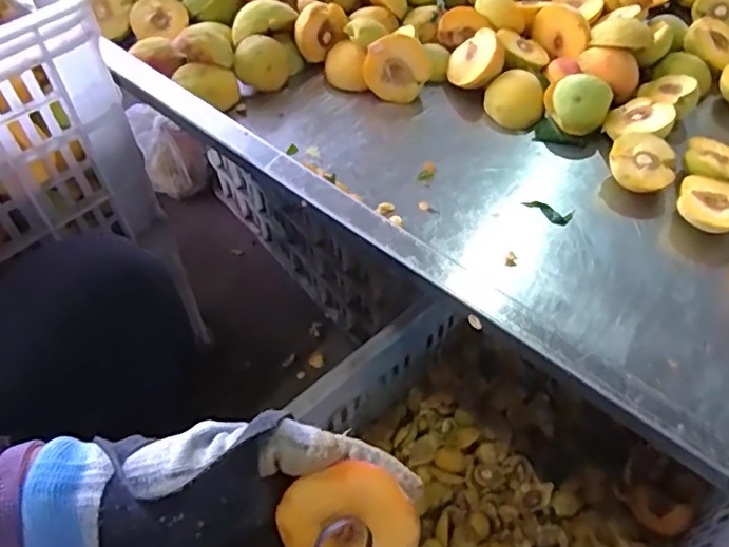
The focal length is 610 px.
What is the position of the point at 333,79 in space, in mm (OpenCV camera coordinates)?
(-33, -214, 661)

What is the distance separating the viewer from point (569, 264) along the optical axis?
524 millimetres

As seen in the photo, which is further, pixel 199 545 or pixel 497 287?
pixel 497 287

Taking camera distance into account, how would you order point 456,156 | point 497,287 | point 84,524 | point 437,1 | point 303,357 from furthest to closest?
1. point 303,357
2. point 437,1
3. point 456,156
4. point 497,287
5. point 84,524

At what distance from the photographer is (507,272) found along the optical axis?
20.48 inches

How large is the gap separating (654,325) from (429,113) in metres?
0.314

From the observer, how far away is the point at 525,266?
1.716 feet

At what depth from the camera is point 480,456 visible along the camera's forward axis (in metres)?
0.720

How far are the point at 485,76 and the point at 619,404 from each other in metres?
0.375

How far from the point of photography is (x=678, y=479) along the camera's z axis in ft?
2.425

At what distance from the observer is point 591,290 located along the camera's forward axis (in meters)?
0.509

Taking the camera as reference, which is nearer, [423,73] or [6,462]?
[6,462]

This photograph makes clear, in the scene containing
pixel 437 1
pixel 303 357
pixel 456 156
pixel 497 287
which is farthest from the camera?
pixel 303 357

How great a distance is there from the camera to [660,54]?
65.4cm

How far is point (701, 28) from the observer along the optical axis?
66.0cm

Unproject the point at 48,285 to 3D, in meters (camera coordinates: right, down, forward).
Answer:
(-0.252, 0.008, 0.512)

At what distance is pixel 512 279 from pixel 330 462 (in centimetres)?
26.3

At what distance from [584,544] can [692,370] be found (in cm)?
30.4

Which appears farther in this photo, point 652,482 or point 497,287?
point 652,482

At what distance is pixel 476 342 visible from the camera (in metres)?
0.803

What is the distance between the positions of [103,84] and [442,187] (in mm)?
319

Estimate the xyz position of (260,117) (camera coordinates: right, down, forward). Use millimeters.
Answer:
(-108, -164, 638)

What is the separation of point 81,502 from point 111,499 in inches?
0.78
